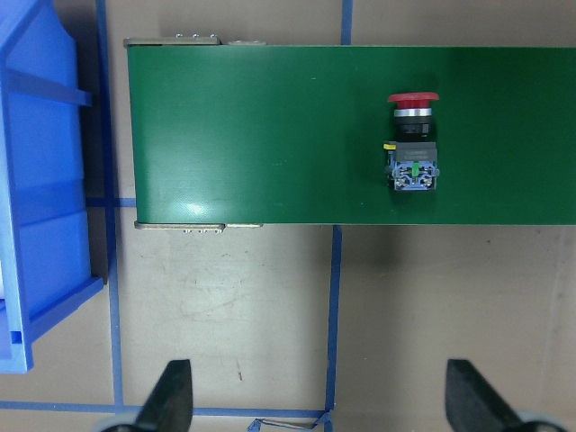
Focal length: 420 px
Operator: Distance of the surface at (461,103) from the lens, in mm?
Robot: About 351 mm.
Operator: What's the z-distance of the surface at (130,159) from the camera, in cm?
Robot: About 42.8 cm.
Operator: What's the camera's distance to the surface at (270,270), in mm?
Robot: About 447 mm.
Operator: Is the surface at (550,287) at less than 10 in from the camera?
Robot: No.
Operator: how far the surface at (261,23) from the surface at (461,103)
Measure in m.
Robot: About 0.203 m.
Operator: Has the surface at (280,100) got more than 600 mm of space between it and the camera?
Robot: No.
